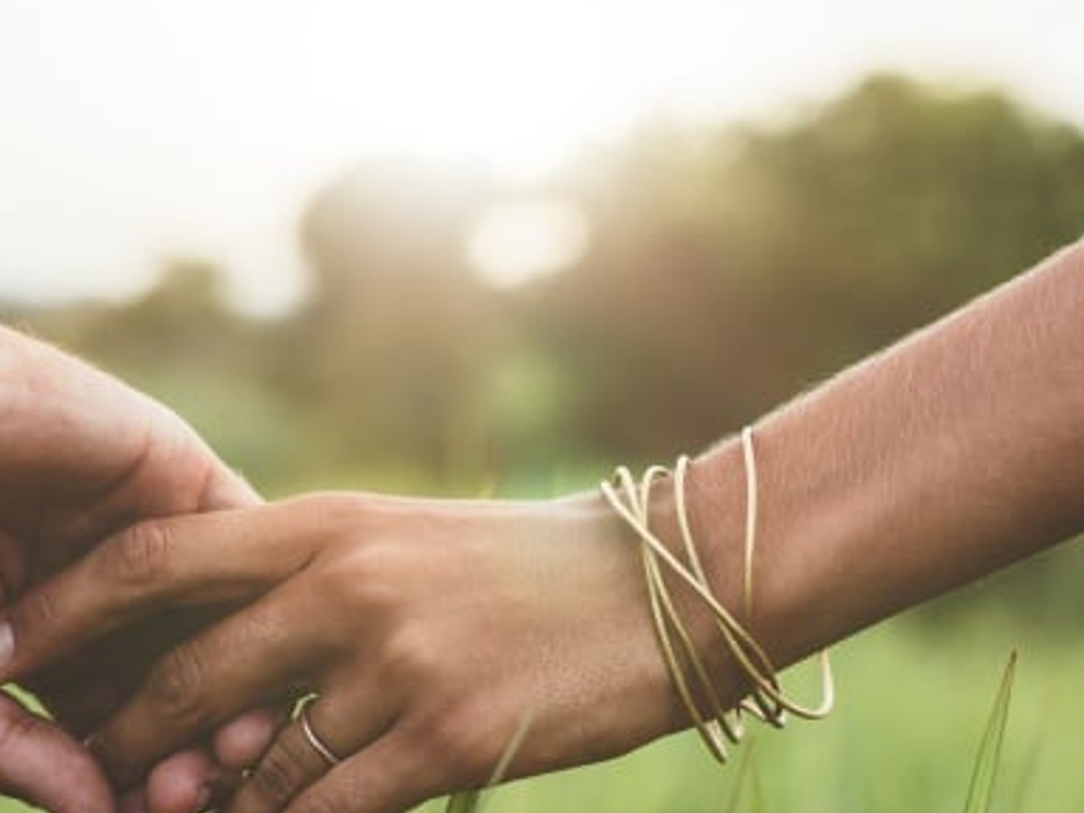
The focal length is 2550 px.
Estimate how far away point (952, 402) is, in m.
0.571
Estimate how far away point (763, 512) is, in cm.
59.1
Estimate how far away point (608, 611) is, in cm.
59.8
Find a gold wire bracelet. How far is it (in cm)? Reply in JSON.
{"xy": [726, 622], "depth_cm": 58.1}
